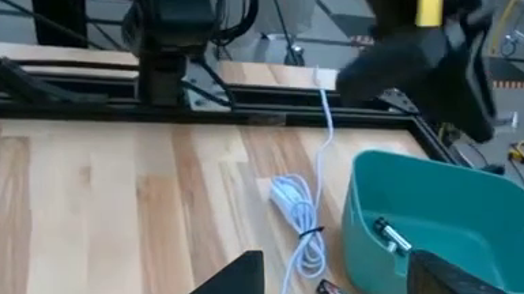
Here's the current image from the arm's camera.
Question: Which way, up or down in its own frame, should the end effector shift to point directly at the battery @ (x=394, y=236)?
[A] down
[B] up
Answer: [A] down

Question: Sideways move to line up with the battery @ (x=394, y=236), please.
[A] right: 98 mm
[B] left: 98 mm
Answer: [A] right: 98 mm

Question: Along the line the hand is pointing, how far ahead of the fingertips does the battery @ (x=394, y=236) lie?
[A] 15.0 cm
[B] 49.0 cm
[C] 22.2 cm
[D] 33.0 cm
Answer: [D] 33.0 cm

